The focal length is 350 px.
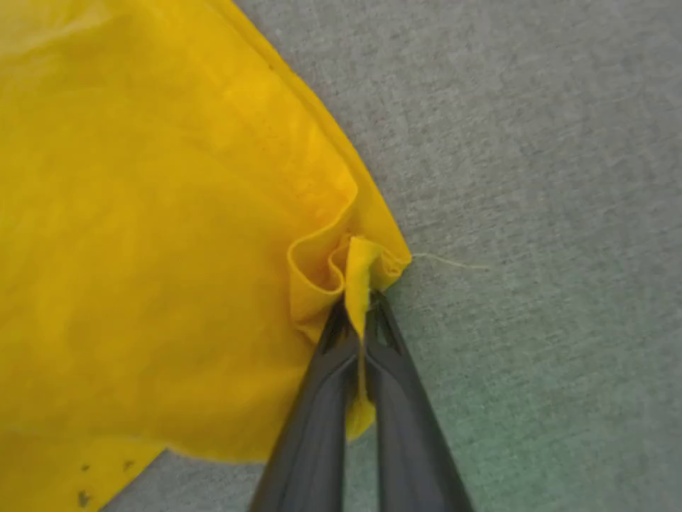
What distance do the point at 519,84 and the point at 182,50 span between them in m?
0.096

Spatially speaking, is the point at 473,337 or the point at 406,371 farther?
the point at 473,337

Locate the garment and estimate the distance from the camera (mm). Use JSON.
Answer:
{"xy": [122, 235], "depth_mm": 96}

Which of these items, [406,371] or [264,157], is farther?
[264,157]

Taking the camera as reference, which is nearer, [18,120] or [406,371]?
[406,371]

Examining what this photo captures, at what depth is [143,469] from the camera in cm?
9.6

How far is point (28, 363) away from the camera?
95 mm

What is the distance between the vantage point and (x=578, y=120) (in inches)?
3.67

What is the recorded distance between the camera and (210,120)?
9.8 cm

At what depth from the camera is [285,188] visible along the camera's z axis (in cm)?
9.5

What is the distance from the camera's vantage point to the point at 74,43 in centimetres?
9.9

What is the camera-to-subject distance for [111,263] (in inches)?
3.78

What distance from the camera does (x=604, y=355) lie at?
0.087 meters

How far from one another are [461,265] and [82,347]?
4.06 inches

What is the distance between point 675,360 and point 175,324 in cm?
13.3

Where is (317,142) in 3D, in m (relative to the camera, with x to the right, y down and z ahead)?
(-0.006, -0.030, 0.092)

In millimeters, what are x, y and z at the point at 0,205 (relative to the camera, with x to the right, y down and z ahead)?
(-96, -14, 99)

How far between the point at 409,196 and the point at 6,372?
119 millimetres
